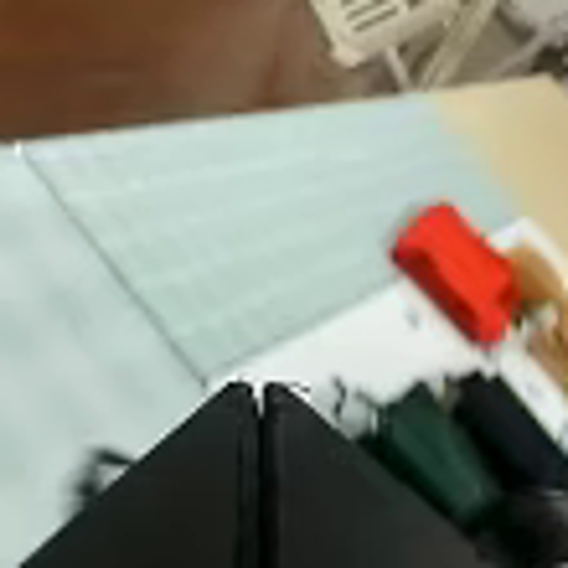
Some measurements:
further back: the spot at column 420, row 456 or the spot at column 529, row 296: The spot at column 529, row 296
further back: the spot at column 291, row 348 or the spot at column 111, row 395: The spot at column 291, row 348
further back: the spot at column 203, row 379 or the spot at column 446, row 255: The spot at column 446, row 255
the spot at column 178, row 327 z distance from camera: 1.031 m
